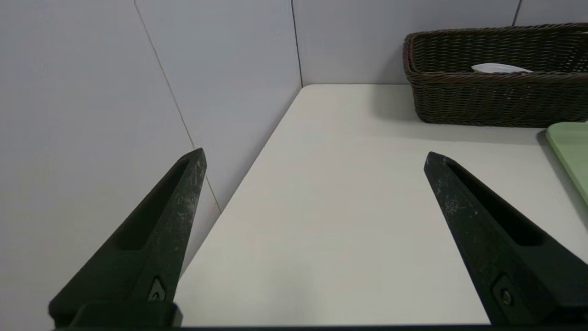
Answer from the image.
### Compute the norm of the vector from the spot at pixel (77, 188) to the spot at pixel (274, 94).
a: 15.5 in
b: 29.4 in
a

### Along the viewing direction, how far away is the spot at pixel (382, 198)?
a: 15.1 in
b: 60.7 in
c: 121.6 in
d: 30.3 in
a

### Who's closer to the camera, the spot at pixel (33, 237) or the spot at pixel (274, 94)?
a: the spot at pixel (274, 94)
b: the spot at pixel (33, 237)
b

